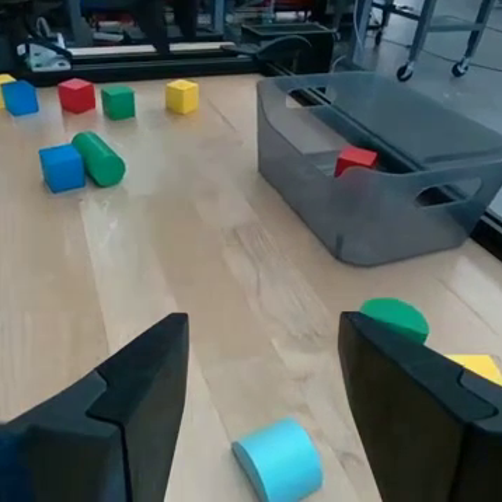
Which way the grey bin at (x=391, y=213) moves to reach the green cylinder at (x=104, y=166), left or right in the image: left.
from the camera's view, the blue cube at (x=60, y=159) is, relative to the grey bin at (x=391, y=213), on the left.
